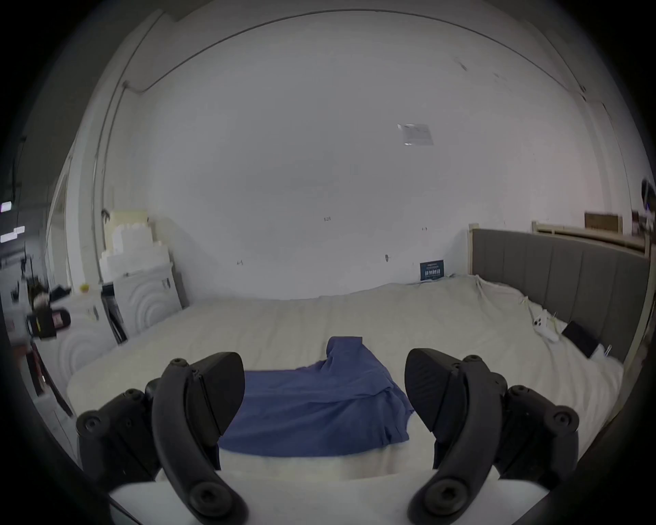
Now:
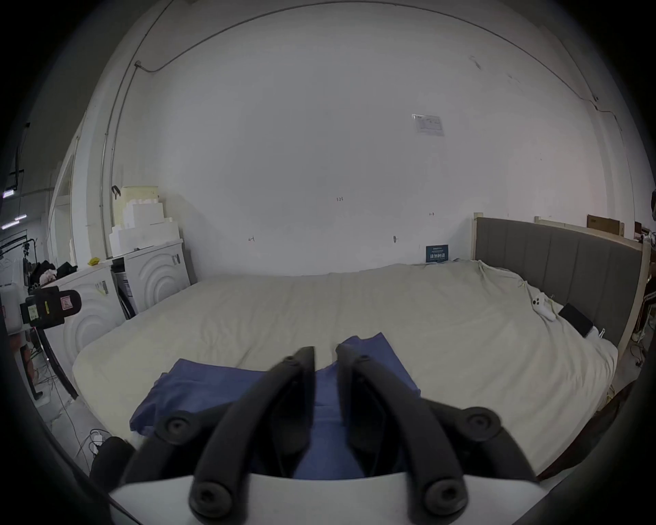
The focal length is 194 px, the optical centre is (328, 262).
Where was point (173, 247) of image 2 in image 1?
[163, 271]
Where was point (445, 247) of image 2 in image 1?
[440, 263]
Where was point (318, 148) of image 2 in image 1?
[303, 166]
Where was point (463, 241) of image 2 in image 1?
[459, 255]
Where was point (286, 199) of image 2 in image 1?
[272, 221]
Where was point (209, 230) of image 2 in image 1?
[198, 253]
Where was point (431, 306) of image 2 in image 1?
[423, 334]
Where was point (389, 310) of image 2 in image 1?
[378, 341]
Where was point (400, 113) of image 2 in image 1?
[387, 124]
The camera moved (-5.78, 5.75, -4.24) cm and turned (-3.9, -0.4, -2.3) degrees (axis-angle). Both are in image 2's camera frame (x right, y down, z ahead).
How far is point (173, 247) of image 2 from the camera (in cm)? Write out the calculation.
Match in image 1: (163, 271)
Lens distortion: too large to triangulate
Depth: about 115.2 cm
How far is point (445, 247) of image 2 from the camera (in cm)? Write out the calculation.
Match in image 1: (440, 263)
Lens distortion: too large to triangulate
Depth: about 120.9 cm
